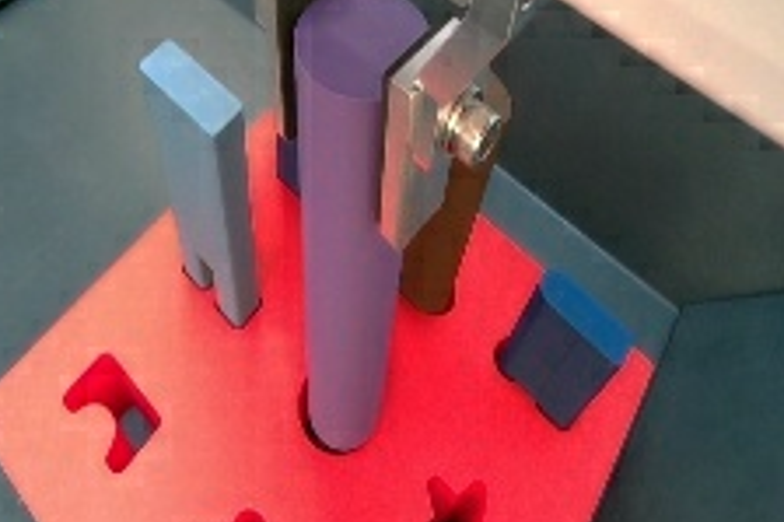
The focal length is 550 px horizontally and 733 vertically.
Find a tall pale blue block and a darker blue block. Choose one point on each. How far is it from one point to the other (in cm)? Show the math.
Tall pale blue block: pixel (201, 127), depth ~ 18.5 cm
Darker blue block: pixel (565, 345), depth ~ 22.4 cm
Offset in the image plane ~ 15.3 cm
Depth offset = 22.4 - 18.5 = 3.9 cm
Distance = sqrt(offset in the image plane**2 + depth offset**2) = sqrt(15.3**2 + 3.9**2) = 15.8 cm
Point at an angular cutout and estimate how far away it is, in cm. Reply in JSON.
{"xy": [103, 383], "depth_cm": 26.7}
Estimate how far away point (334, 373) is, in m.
0.196
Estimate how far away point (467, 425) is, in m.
0.251
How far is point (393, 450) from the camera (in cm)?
24.4
